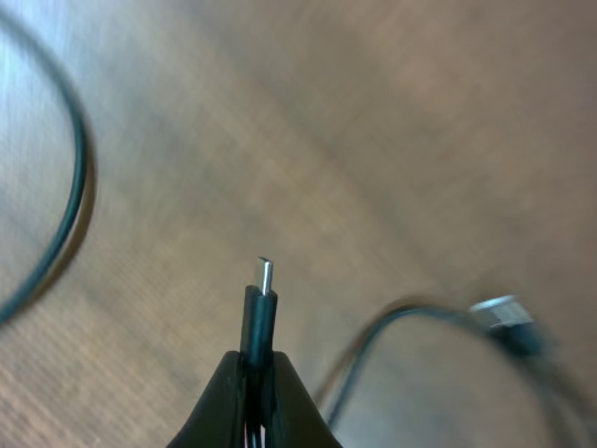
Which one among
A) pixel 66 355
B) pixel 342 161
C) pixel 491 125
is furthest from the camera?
pixel 491 125

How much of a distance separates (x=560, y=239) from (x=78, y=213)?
20.8cm

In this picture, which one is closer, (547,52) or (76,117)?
(76,117)

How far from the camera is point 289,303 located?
0.16 meters

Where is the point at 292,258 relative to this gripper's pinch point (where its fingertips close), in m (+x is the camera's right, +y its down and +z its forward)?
(0.007, -0.021, 0.067)

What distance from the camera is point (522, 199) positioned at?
0.632ft

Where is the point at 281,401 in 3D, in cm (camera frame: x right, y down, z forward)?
(-0.3, 3.0, 6.8)

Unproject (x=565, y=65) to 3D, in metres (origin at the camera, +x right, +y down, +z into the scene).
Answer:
(0.125, -0.075, 0.202)

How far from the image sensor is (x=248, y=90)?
0.523ft

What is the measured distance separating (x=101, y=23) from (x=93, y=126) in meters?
0.04

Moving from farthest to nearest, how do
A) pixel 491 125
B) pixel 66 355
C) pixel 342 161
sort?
pixel 491 125
pixel 342 161
pixel 66 355

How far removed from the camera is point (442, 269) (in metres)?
0.18

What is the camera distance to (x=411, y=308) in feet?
0.57

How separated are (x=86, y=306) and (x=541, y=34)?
232mm

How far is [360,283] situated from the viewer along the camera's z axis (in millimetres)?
169

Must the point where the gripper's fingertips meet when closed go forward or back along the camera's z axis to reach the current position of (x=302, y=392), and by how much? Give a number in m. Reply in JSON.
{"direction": "back", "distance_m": 0.021}

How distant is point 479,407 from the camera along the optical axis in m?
0.18

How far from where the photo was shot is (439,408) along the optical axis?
0.581ft

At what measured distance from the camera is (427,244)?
178 mm

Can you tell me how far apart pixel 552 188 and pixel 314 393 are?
14.3cm

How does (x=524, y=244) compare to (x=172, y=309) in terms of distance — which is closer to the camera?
(x=172, y=309)

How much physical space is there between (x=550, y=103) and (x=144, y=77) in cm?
18.2

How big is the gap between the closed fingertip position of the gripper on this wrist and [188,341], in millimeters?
64

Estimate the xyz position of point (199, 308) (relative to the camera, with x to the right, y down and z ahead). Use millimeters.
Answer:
(-38, 32, 151)

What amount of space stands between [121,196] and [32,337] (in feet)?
0.20

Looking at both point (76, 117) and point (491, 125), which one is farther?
point (491, 125)

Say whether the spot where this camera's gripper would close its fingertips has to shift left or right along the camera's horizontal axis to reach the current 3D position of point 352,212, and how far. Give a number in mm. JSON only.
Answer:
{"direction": "right", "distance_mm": 32}
